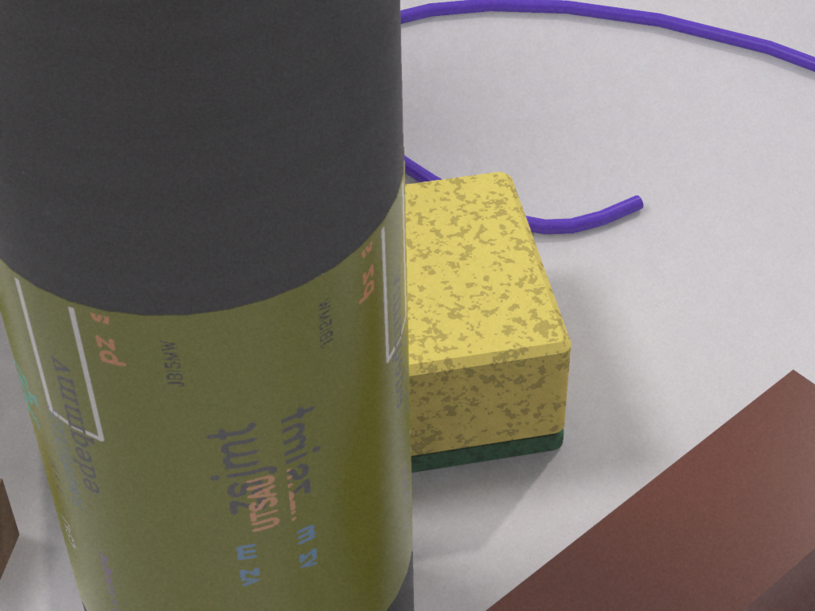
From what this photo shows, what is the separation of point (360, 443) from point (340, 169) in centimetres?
6.8

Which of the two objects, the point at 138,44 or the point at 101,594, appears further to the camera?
the point at 101,594

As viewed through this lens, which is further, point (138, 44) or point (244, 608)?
point (244, 608)

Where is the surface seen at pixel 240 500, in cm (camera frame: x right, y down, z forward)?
(-3.0, 3.6, 29.3)

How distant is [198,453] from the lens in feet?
0.926

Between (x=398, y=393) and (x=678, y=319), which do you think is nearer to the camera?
(x=398, y=393)

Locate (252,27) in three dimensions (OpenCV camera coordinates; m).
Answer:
(-0.022, -0.040, 0.231)

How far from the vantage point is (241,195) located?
243 millimetres

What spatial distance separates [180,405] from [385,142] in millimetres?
57

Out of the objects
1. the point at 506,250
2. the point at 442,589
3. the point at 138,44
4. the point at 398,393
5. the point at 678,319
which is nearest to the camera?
the point at 138,44

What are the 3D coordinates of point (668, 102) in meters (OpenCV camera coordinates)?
(0.086, -0.067, 0.535)

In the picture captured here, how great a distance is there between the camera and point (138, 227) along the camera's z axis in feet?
0.802

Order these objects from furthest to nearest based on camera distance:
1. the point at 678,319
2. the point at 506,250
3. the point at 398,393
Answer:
the point at 678,319 > the point at 506,250 > the point at 398,393

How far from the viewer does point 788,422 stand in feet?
1.280

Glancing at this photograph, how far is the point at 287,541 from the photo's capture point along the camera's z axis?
1.002 feet

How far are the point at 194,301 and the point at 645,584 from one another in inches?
5.80

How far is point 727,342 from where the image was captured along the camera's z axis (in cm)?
45.7

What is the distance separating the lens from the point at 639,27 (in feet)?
1.852

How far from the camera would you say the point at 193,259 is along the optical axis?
0.250 m

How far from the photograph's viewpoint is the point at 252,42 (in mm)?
231

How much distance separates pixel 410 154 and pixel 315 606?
0.223 m

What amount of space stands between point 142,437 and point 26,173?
0.058 m

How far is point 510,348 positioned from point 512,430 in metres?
0.029
